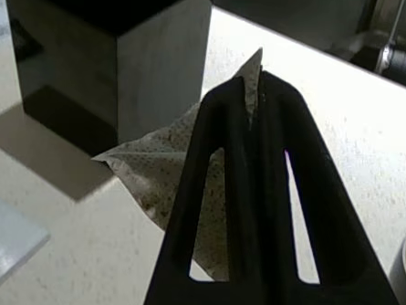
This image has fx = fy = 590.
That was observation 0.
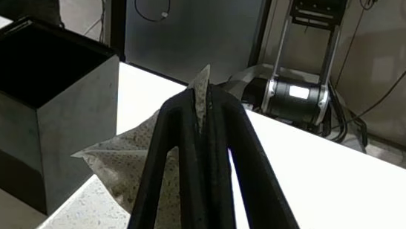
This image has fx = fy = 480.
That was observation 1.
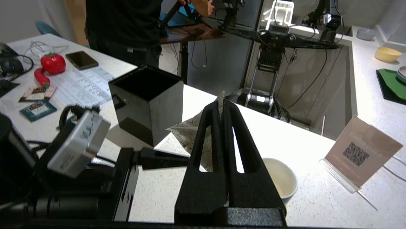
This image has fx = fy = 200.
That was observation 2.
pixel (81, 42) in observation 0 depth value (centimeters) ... 47.6
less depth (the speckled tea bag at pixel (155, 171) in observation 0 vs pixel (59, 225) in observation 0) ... speckled tea bag at pixel (155, 171) in observation 0
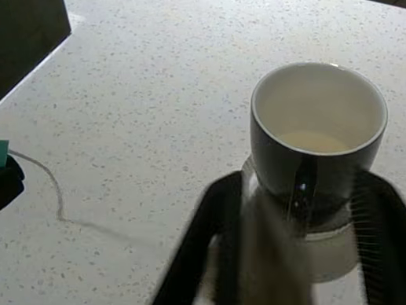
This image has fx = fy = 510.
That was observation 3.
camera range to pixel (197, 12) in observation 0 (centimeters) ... 52.3
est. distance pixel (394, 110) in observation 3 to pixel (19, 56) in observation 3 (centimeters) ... 35.4
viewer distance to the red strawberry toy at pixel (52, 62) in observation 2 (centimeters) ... 75.4
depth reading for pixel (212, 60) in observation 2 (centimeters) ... 161.5
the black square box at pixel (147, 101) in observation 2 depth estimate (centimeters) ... 44.6
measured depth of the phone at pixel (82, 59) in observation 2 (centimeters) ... 86.6
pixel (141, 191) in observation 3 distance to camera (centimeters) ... 41.8
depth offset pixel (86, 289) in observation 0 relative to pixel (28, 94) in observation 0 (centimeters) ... -10.8
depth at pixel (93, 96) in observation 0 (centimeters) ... 50.8
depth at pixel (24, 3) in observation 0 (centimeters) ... 49.8
